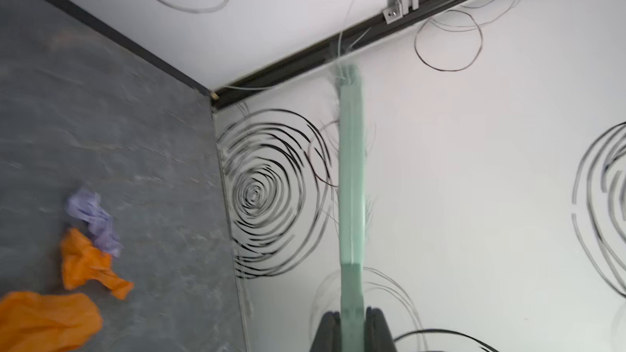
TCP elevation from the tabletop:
27.8 centimeters
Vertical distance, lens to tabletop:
31.3 centimeters
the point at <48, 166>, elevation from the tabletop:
0.0 centimeters
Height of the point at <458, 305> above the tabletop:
32.8 centimeters
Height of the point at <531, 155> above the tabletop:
50.8 centimeters
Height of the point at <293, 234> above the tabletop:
8.1 centimeters
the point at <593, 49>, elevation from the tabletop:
65.4 centimeters
